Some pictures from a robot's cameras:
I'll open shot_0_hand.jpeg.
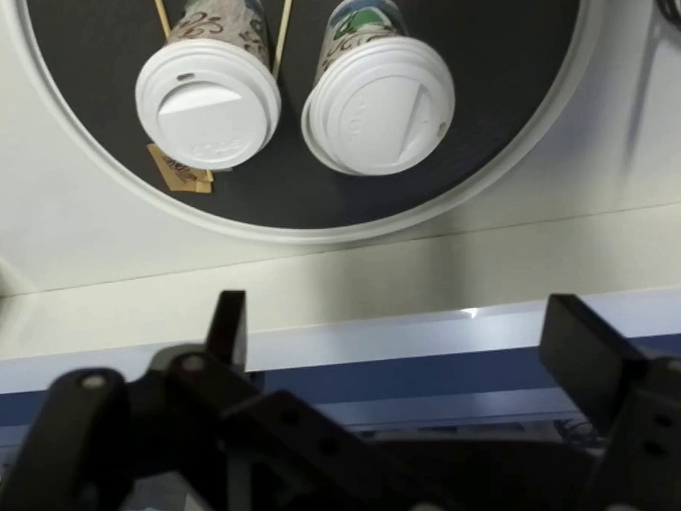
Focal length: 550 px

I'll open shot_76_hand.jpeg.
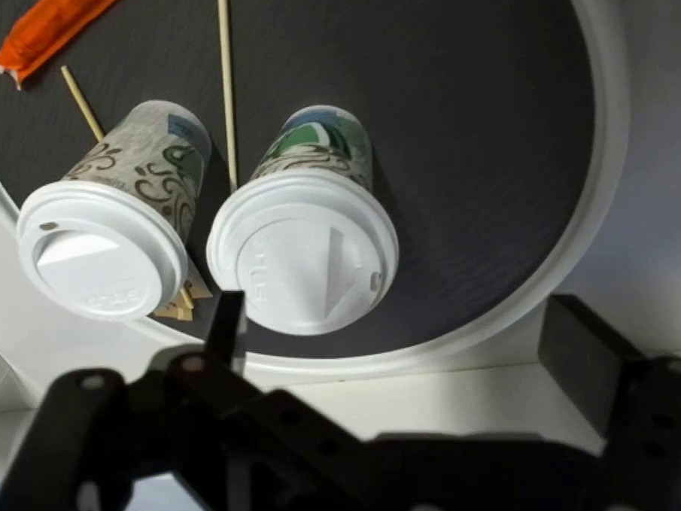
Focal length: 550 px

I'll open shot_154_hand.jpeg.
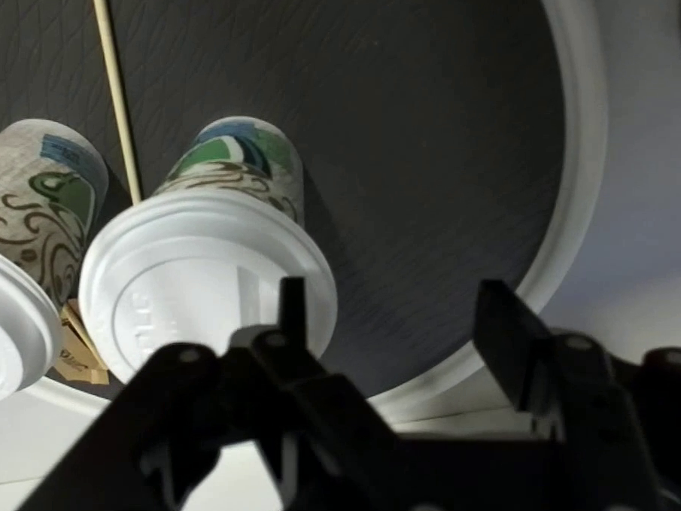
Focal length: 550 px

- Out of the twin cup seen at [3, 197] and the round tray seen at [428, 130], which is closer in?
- The twin cup
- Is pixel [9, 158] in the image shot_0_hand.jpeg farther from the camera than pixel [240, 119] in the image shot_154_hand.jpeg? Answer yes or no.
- Yes
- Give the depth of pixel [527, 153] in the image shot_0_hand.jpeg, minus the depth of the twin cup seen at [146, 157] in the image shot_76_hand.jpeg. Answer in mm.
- 230 millimeters
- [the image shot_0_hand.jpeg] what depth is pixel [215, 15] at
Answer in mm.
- 350 millimeters
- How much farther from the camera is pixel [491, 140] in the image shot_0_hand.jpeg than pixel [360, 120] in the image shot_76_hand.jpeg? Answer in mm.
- 181 millimeters
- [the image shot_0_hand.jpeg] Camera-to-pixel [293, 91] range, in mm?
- 469 millimeters
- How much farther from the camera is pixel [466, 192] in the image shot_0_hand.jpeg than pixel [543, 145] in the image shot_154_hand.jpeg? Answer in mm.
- 291 millimeters
